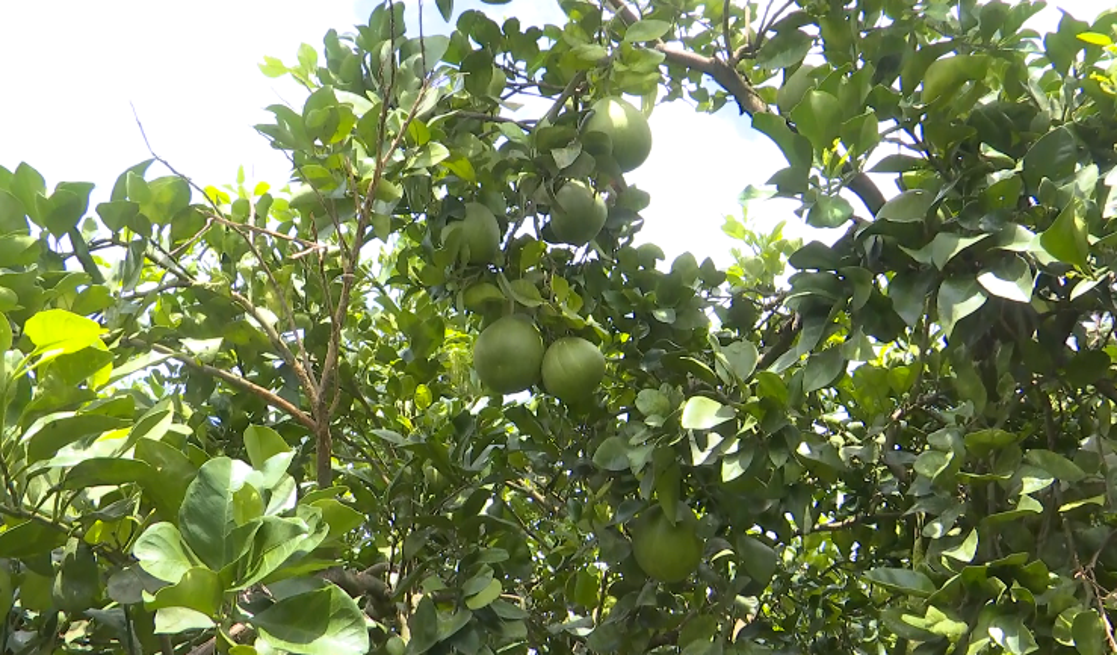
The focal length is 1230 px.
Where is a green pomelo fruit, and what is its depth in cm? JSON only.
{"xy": [508, 354], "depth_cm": 210.1}
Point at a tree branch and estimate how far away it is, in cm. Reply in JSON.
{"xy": [230, 380], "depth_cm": 206.7}
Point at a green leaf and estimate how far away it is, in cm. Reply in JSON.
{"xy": [212, 512], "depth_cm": 131.4}
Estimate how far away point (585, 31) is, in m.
2.115
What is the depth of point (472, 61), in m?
2.119
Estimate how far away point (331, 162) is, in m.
1.912
